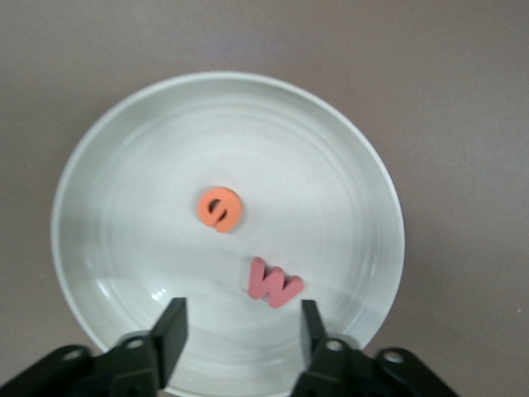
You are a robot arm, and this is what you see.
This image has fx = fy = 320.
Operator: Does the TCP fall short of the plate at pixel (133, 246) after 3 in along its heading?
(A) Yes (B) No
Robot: (B)
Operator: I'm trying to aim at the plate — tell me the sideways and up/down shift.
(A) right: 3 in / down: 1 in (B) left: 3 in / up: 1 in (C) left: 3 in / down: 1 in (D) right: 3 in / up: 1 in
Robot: (B)
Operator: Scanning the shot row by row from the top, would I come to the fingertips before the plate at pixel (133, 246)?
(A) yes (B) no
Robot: (B)
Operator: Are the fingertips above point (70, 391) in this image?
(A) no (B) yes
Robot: (B)
